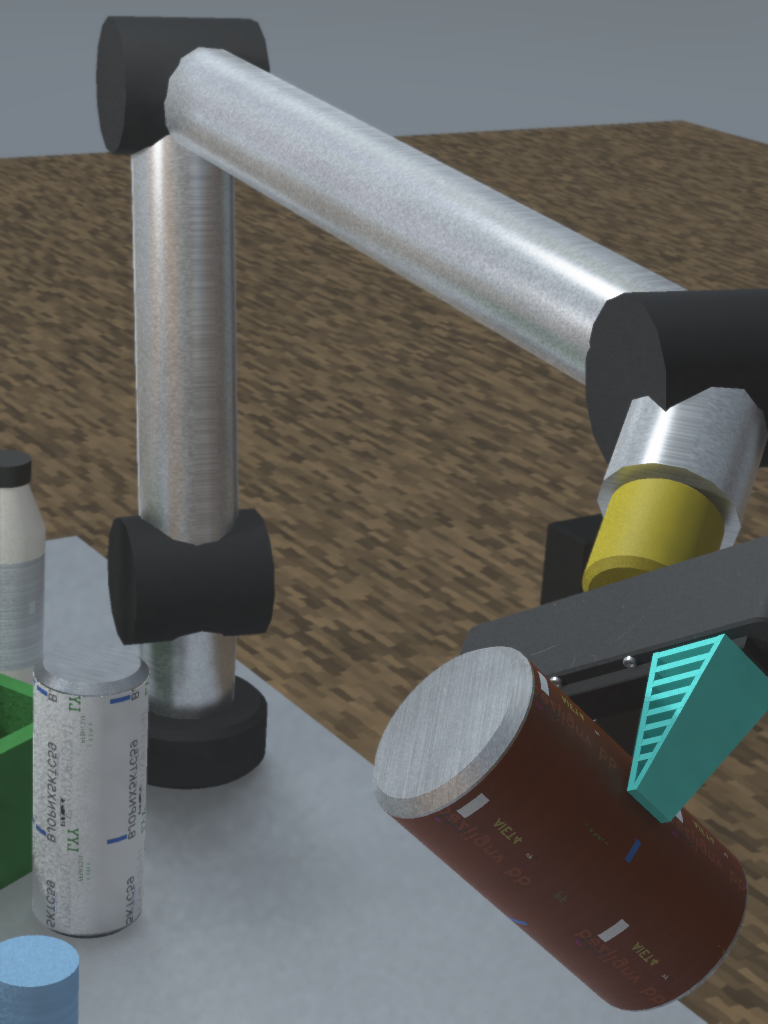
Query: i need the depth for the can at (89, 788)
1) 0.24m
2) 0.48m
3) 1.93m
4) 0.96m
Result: 4
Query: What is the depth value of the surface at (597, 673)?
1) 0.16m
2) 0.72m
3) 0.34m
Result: 2
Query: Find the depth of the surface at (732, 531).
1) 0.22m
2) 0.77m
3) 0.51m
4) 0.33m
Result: 2
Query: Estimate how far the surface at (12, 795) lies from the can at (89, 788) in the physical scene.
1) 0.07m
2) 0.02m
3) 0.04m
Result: 1
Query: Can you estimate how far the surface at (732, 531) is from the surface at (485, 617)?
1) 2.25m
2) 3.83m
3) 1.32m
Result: 1
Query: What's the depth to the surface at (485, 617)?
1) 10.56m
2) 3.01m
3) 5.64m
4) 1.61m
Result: 2
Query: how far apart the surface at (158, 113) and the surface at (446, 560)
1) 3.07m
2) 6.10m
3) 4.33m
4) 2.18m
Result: 4
